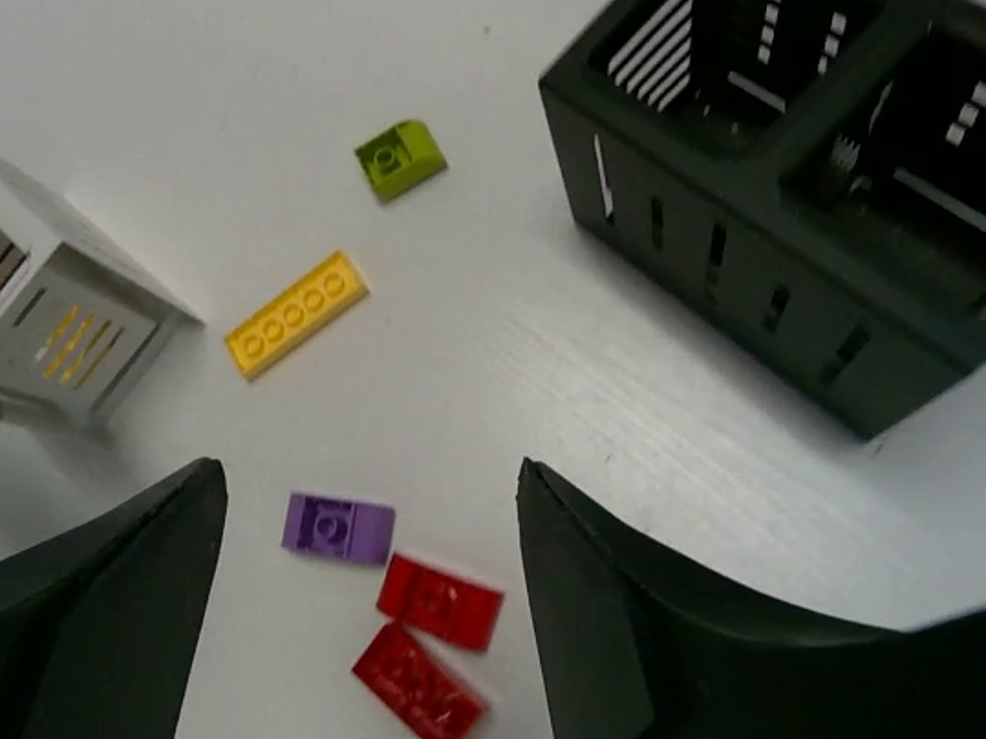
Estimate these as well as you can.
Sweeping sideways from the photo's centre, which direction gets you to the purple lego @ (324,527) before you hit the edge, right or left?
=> Left
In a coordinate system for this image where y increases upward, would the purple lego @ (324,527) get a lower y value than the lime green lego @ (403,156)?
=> Yes
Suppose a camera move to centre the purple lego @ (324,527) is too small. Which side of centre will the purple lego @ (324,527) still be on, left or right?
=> Left
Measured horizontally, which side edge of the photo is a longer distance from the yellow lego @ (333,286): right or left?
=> Right
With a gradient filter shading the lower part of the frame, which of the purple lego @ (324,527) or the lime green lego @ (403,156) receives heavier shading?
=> The purple lego
